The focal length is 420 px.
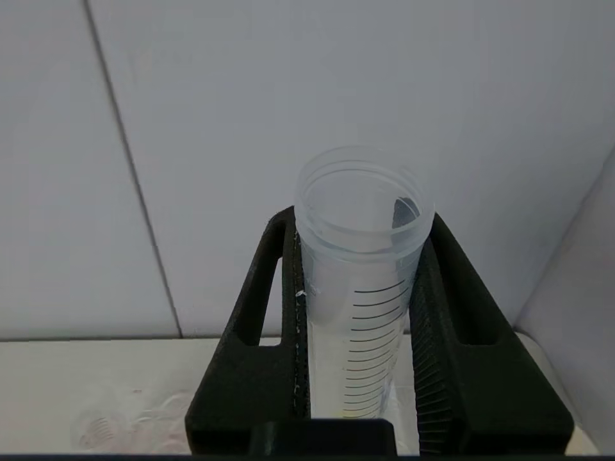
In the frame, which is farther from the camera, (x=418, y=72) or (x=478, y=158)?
(x=478, y=158)

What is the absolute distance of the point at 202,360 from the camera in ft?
1.438

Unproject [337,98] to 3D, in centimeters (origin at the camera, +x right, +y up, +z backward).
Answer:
(2.2, 9.5, -30.1)

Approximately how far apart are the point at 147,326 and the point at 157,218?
158mm

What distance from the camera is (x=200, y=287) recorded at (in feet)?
1.390

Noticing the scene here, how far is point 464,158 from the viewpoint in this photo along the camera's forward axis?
339 mm

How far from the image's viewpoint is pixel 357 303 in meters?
0.140

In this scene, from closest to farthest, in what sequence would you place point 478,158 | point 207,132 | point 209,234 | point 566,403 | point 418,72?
point 418,72, point 207,132, point 478,158, point 209,234, point 566,403

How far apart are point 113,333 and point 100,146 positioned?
0.782 feet

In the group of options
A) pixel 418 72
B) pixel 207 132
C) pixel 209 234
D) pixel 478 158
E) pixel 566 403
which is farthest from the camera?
pixel 566 403

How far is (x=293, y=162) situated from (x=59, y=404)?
0.322 m

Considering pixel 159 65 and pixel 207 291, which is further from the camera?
pixel 207 291

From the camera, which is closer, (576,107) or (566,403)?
(576,107)

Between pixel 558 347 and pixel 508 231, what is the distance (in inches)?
5.67

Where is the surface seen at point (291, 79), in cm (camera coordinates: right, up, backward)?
(-1.1, 10.4, -29.0)

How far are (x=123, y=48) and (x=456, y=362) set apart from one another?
0.277 metres

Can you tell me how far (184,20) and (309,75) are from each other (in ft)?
0.282

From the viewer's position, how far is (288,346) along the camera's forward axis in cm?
10.7

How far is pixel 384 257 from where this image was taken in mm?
127

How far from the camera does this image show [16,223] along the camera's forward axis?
361 millimetres

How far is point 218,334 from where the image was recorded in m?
0.473

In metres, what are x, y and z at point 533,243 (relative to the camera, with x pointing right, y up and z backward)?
(0.226, -0.013, -0.409)

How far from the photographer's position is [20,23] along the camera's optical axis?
26.2cm
